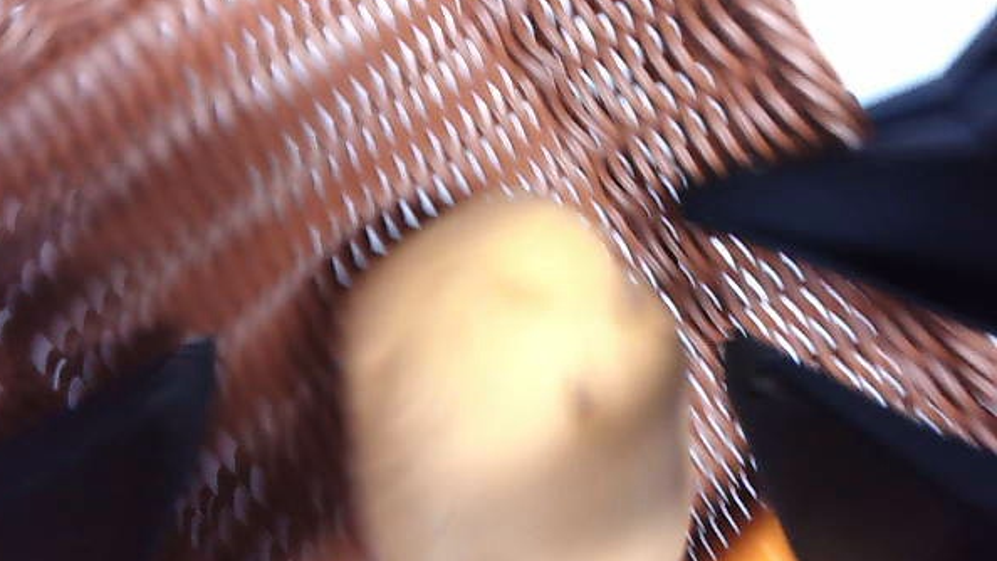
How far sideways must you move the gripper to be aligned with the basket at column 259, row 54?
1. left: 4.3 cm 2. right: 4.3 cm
1
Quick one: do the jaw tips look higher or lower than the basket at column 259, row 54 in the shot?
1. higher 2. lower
2
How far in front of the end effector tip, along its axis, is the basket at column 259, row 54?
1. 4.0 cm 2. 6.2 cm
1
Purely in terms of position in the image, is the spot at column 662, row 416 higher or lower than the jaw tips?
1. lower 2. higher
1
